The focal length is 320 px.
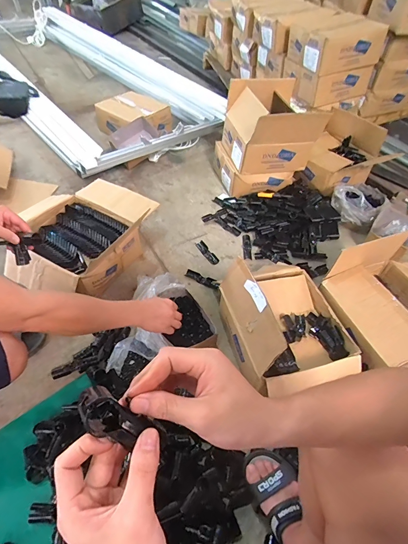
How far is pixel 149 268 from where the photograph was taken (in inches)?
46.20

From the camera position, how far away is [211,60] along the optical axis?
6.758 ft

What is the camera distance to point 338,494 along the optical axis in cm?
39.4

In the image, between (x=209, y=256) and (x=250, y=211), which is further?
(x=250, y=211)

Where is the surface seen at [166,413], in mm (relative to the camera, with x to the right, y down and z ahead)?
(-32, 122, 273)

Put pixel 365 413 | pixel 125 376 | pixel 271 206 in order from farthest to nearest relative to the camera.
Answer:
1. pixel 271 206
2. pixel 125 376
3. pixel 365 413

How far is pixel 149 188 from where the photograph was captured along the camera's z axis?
1.481 metres

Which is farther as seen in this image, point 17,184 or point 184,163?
point 184,163

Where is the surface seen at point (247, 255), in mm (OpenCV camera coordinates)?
(166, -63, 1230)

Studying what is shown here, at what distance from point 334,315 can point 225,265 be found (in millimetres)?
415

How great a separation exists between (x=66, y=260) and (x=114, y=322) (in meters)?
0.448

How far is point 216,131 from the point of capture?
1.711m

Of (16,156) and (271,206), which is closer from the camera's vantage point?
(271,206)

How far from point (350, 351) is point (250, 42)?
1685 mm

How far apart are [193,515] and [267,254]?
84.1cm

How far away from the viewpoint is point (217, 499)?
2.264ft

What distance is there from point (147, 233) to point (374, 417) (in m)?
1.080

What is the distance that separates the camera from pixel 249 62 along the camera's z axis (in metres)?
1.807

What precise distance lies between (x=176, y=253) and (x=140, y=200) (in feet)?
0.762

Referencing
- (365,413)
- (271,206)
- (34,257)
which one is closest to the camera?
(365,413)

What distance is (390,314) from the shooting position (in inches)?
34.03

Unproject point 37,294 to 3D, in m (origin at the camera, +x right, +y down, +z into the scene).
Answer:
(-0.310, 0.043, 0.598)

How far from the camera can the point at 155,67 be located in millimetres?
1943
